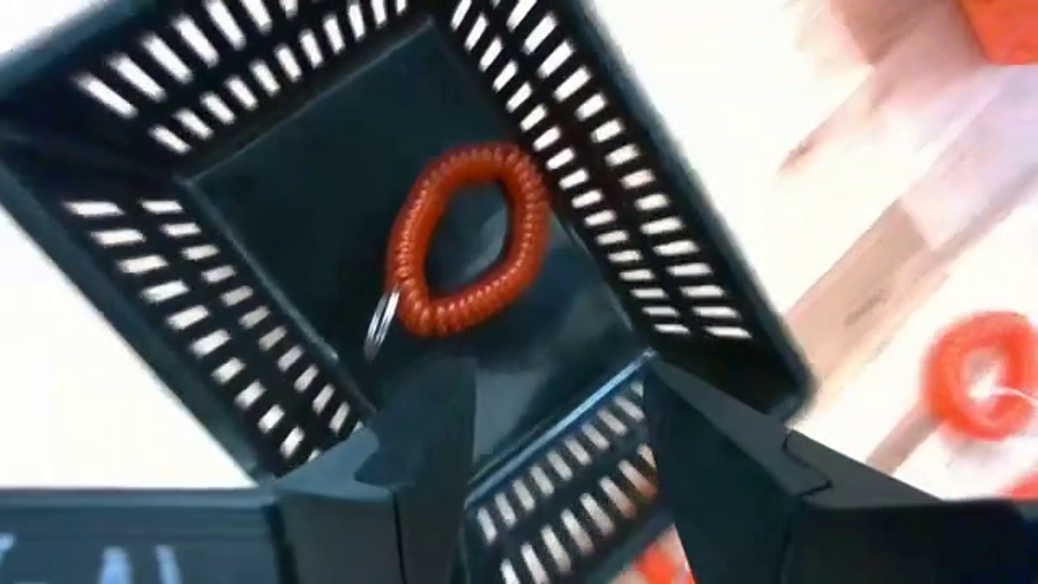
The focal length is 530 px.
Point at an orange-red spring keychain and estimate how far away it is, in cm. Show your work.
Position in the image: (484, 163)
Edges: (447, 334), (492, 143)
Size in the image = √((492 - 447)² + (334 - 143)²) = 196 px
Actual size ≈ 5.8 cm
Distance = focal length · actual size / size in the image = 530 · 5.8 / 196 = 15.7 cm
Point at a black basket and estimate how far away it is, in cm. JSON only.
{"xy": [224, 128], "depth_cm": 13.8}
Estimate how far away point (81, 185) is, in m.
0.10
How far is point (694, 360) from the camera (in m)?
0.16
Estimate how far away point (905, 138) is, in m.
0.20
